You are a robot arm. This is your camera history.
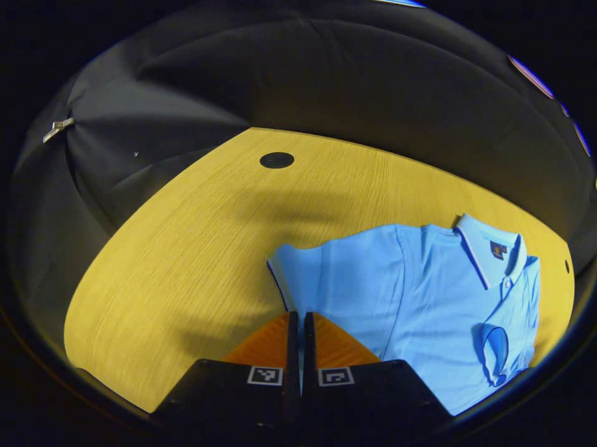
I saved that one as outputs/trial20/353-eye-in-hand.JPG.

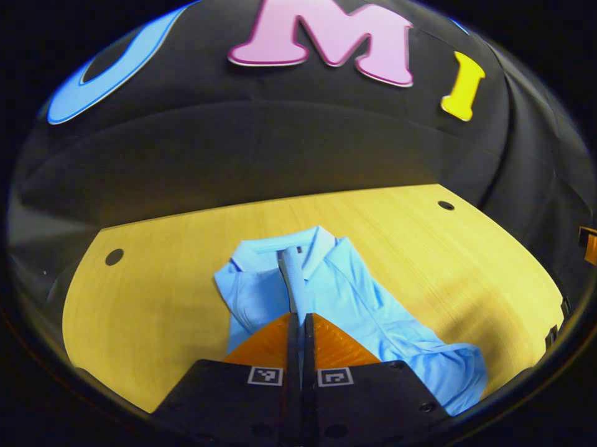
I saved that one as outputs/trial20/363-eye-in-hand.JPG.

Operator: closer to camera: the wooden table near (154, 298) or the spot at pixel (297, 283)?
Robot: Pretty sure it's the spot at pixel (297, 283).
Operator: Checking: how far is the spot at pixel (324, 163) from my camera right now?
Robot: It's about 38.8 cm away.
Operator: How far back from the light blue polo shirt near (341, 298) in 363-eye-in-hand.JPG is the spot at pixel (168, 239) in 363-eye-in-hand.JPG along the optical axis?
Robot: Roughly 10.8 cm farther from the camera.
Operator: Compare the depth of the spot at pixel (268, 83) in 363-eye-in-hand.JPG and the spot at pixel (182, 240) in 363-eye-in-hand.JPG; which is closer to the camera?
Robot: The spot at pixel (268, 83) in 363-eye-in-hand.JPG is the nearer one.
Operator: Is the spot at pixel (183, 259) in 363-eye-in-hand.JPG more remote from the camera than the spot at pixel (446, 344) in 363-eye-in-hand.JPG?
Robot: yep
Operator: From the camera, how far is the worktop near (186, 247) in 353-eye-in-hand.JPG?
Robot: About 18.4 cm.
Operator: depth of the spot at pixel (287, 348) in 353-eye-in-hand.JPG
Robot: Roughly 8.7 cm from the viewpoint.
